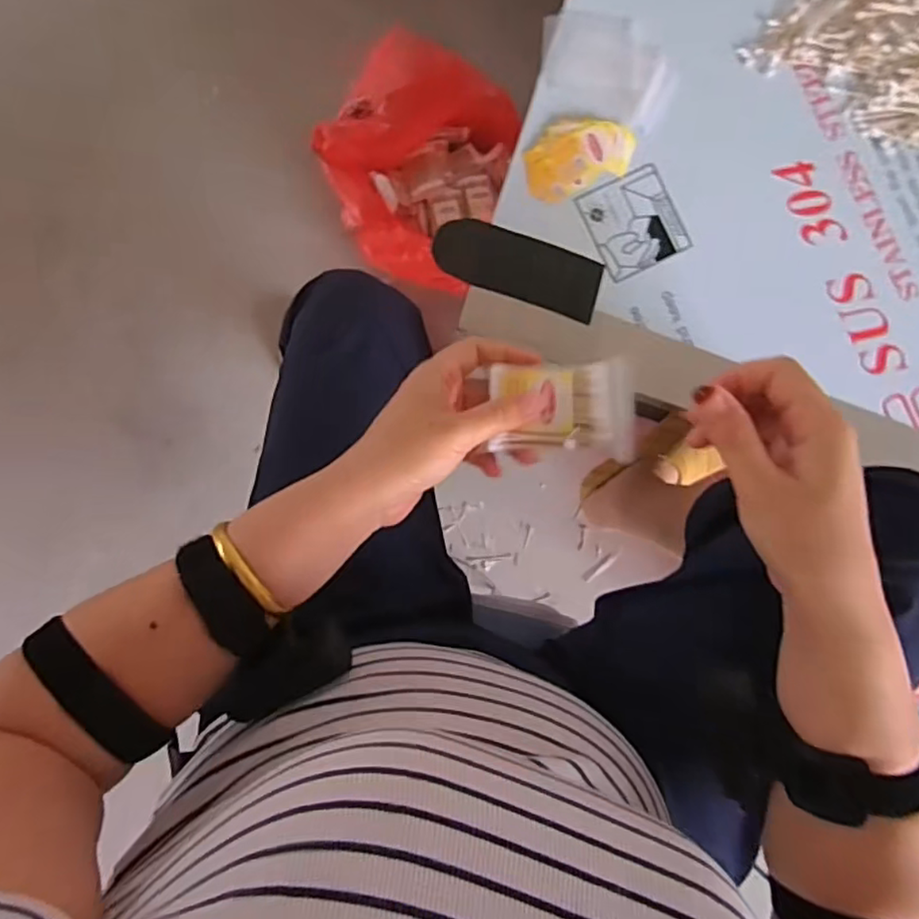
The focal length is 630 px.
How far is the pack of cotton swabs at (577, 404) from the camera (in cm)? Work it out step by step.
Edges: (489, 397), (633, 397)
Real size ≈ 8.7 cm
Size in pixels = 633 − 489 = 144 px
Depth = focal length × real size / size in pixels = 630 × 8.7 / 144 = 38.1 cm
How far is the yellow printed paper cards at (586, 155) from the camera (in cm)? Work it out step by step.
Edges: (525, 178), (632, 132)
Real size ≈ 11.2 cm
Size in pixels = √((632 − 525)² + (178 − 132)²) = 116 px
Depth = focal length × real size / size in pixels = 630 × 11.2 / 116 = 60.8 cm
